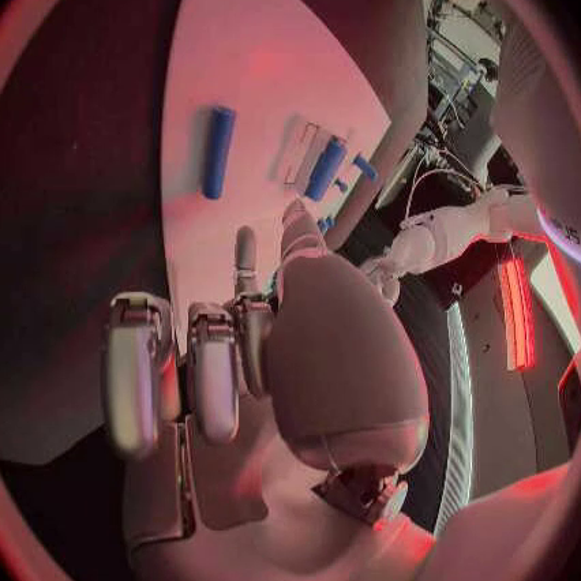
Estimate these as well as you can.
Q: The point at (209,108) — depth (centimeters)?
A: 8.1 centimeters
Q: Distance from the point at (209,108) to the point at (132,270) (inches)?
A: 4.4 inches
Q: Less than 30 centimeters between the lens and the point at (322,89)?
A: yep
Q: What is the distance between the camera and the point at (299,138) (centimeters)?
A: 15.4 centimeters
